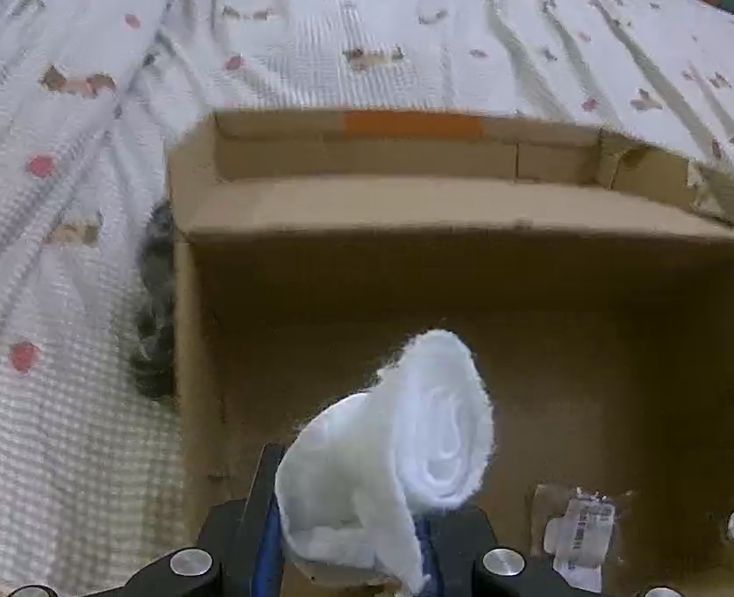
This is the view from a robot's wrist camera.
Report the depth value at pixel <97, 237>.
36.4 cm
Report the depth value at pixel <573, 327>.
30.1 cm
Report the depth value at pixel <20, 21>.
44.8 cm
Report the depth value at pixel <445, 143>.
35.9 cm
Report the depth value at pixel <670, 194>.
29.9 cm
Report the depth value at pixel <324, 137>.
34.1 cm
